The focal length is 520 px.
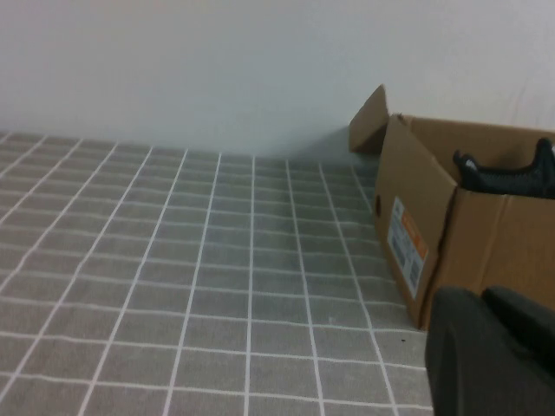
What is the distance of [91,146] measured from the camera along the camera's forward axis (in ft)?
2.42

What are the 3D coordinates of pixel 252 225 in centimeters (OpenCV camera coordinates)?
(-2.4, 0.6, 56.7)

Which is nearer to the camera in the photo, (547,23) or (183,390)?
(183,390)

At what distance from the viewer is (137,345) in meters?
0.37

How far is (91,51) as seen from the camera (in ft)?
2.32

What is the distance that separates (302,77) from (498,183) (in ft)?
1.07

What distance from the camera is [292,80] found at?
0.74 meters

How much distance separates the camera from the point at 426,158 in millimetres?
437

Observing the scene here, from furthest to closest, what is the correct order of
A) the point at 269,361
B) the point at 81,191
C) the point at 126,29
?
the point at 126,29, the point at 81,191, the point at 269,361

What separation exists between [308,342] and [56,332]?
18.2 centimetres

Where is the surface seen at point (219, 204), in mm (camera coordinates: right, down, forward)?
(-63, -18, 607)

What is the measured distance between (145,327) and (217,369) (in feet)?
0.23

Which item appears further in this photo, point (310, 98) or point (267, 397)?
point (310, 98)

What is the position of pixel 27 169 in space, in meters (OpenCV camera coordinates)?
(-0.297, -0.061, 0.637)

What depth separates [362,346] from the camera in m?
0.40

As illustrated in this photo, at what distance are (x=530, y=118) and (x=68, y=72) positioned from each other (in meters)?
0.66

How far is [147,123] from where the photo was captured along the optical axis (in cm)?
75.9

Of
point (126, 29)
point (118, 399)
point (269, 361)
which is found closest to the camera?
point (118, 399)

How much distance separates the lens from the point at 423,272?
1.360ft

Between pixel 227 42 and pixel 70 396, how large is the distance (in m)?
0.52

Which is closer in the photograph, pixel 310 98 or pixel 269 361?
pixel 269 361

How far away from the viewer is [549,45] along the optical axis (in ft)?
2.40

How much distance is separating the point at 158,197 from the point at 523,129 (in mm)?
406
